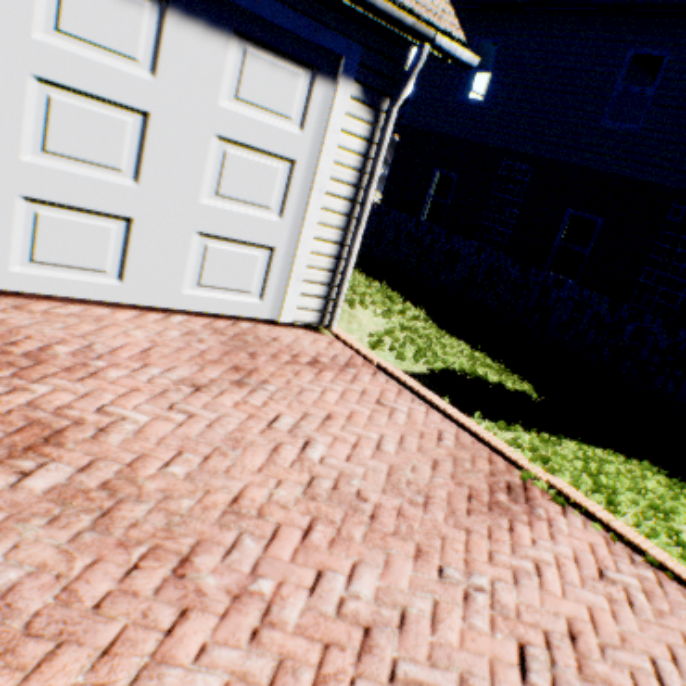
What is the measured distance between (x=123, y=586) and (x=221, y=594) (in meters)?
0.43

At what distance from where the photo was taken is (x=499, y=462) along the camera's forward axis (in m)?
5.22

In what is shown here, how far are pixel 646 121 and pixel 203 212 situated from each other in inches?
414

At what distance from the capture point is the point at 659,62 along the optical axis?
1496 centimetres

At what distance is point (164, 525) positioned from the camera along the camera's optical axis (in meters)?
3.26

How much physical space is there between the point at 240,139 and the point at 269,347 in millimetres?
2043

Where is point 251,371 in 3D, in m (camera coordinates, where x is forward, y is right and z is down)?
(5.65, -0.81, 0.29)

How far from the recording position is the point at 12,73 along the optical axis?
5.13 m

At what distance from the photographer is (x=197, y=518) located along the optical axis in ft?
11.1

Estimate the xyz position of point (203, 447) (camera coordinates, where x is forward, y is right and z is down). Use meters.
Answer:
(4.13, -0.92, 0.73)

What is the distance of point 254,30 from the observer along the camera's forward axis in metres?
5.87

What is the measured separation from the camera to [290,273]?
6.98 metres

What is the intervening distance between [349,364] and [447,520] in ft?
9.41

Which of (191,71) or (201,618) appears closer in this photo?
(201,618)

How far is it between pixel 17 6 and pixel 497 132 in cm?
1293

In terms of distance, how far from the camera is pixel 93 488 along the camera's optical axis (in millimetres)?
3421

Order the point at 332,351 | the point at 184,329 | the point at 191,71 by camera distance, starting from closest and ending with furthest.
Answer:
the point at 191,71, the point at 184,329, the point at 332,351

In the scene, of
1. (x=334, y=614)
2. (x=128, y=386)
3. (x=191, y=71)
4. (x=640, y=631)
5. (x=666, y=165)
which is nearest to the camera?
(x=334, y=614)

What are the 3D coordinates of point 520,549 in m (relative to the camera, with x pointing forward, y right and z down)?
(3.90, 1.24, 1.45)

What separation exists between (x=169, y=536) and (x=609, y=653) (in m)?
2.53

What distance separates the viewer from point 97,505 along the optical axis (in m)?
3.29

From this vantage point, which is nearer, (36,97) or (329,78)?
(36,97)

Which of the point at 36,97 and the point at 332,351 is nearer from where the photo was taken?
the point at 36,97
